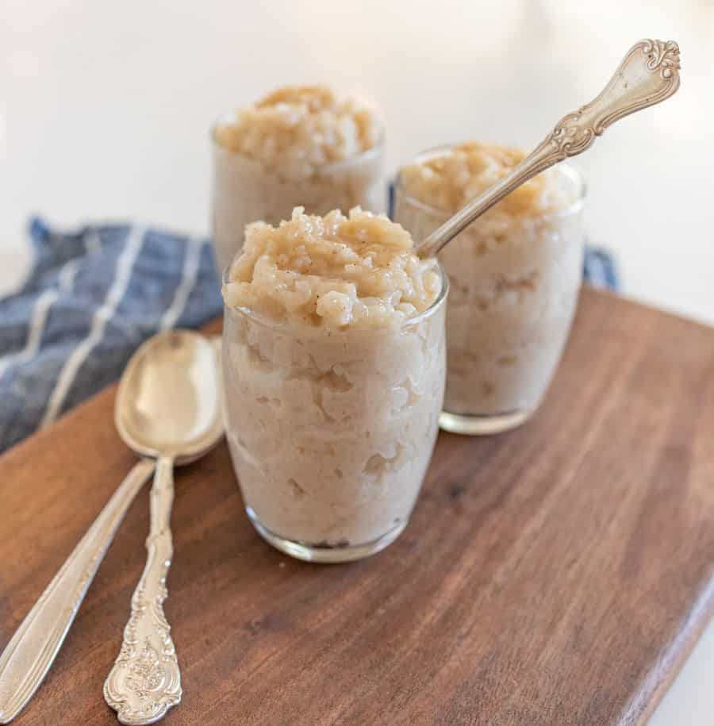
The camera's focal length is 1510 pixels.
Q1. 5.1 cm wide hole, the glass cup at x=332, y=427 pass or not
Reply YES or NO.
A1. NO

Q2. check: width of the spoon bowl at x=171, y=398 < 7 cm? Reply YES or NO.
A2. YES

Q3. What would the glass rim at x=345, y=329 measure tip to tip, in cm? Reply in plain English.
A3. I'd say 6.3 cm.

